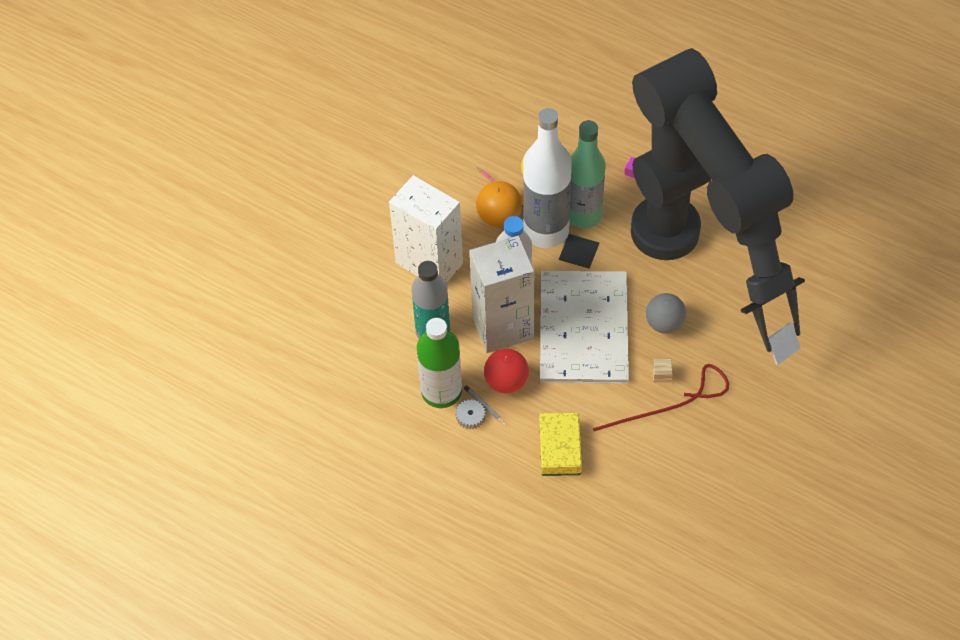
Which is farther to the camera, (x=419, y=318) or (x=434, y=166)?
(x=434, y=166)

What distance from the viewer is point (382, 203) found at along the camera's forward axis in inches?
116.51

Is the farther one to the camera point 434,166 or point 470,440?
point 434,166

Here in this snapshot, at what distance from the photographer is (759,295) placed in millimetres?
2633

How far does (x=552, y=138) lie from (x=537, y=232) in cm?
22.3

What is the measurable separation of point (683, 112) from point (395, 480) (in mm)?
703

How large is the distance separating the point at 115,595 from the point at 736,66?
139.9cm

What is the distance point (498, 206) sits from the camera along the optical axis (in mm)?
2873

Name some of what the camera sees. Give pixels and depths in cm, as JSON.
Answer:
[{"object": "bottle", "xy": [439, 365], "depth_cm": 263.7}, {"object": "sponge", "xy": [560, 444], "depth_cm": 267.6}]

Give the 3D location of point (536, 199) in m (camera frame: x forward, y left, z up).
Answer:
(2.795, -0.090, 0.191)

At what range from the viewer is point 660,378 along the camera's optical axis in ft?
9.03

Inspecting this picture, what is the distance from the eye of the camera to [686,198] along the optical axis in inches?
110.03

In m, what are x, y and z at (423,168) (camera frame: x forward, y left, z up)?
(2.996, 0.096, 0.258)

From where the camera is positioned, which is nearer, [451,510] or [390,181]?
[451,510]

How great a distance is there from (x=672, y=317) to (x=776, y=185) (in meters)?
0.31

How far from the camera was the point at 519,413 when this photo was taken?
8.995ft

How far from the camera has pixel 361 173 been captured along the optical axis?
117.85 inches

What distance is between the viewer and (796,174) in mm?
2973
